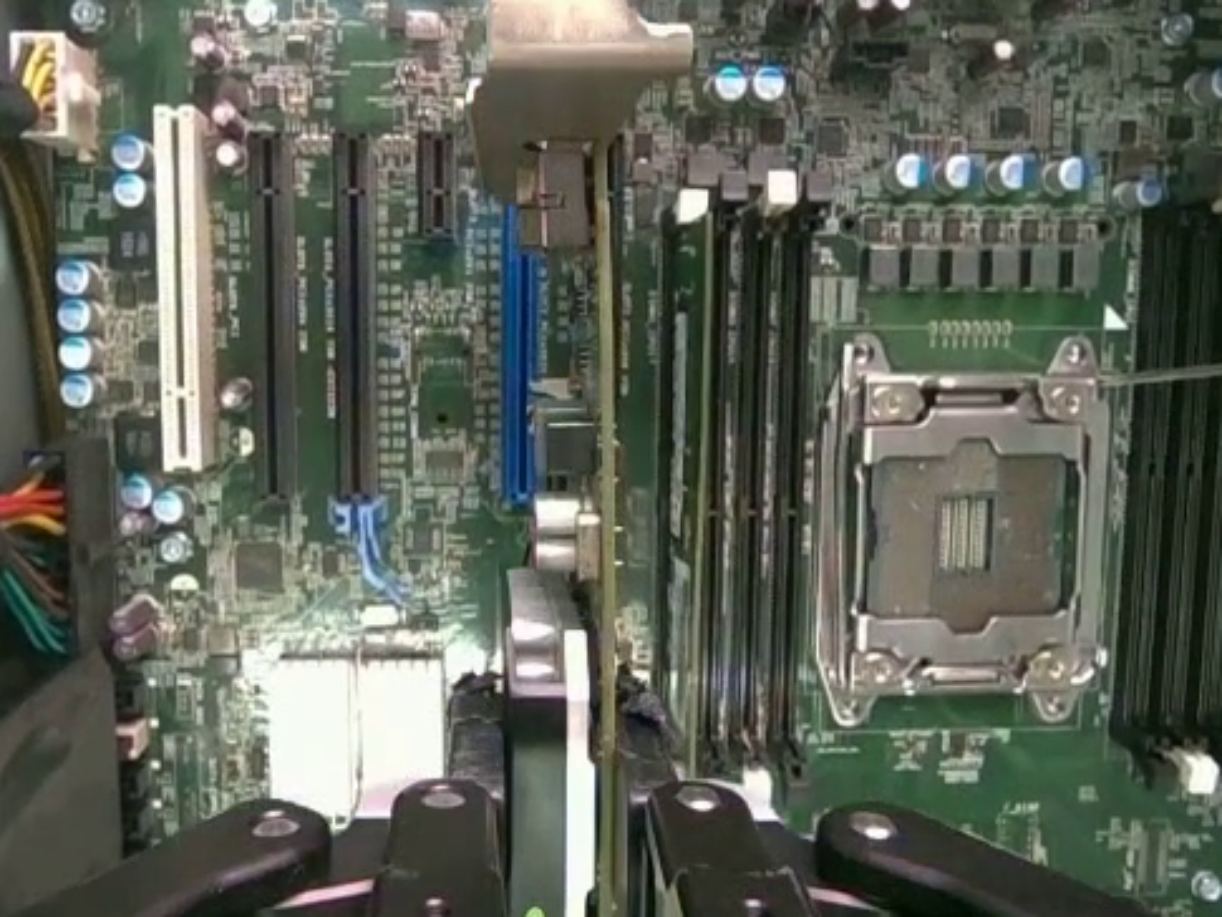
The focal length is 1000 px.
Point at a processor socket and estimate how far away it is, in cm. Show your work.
Position in the image: (963, 479)
Edge pixels: (959, 690), (962, 373)
Apparent size = √((962 - 959)² + (690 - 373)²) = 317 px
True size ≈ 8.3 cm
Depth = focal length × true size / apparent size = 1000 × 8.3 / 317 = 26.2 cm
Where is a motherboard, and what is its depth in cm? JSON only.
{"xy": [928, 202], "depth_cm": 25.0}
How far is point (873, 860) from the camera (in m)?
0.095
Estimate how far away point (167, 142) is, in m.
0.230
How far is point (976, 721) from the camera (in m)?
0.264
